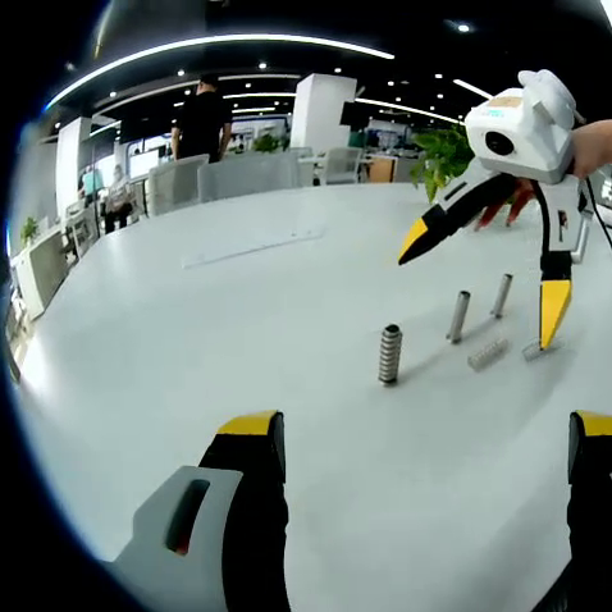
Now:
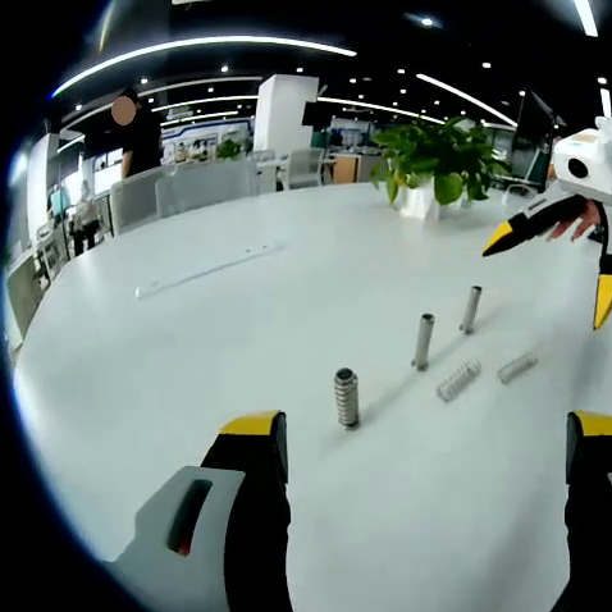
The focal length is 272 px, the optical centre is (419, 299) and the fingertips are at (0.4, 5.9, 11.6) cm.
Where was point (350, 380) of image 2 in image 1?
[396, 334]
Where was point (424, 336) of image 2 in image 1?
[460, 311]
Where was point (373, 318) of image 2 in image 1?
[412, 297]
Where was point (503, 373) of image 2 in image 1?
[527, 352]
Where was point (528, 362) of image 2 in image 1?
[551, 347]
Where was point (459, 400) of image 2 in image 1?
[487, 372]
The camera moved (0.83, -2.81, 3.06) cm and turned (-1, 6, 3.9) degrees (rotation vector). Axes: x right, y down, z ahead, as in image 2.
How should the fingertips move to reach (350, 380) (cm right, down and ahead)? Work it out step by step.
Same point in image 1: (396, 334)
Lens distortion: too large to triangulate
Estimated depth: about 16.3 cm
Right of the camera: about -4.4 cm
Down from the camera: about 5.2 cm
From the fingertips = (right, down, depth) - fingertips = (-4.4, 5.2, 16.3) - (0.4, 5.9, 11.6) = (-4.8, -0.7, 4.7) cm
If I closed now, would that point be between the fingertips? no
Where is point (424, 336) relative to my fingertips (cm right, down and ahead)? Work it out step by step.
Same point in image 1: (460, 311)
Lens distortion: small
Without the rotation = (460, 311) rotated by (1, -6, -3.9) degrees = (432, 304)
Parallax in y = 304 - 336 = -32 px
Pixels from centre = 304 - 299 = 5 px
Depth = (focal length * move down - pixels from centre * move ahead) / parallax = (272 * (-2.81) - 5 * 3.06) / (-32) = (-764.32 - 15.3) / (-32) = -779.62 / (-32) = 24.4 cm
Right of the camera = (x - centre x) * depth / focal length = (424 - 419) * 24.4 / 272 = 0.4 cm
Down from the camera = (y - centre y) * depth / focal length = (336 - 299) * 24.4 / 272 = 3.3 cm
From the fingertips = (right, down, depth) - fingertips = (0.4, 3.3, 24.4) - (0.4, 5.9, 11.6) = (0.0, -2.6, 12.8) cm
If I closed now, would that point be between the fingertips? no
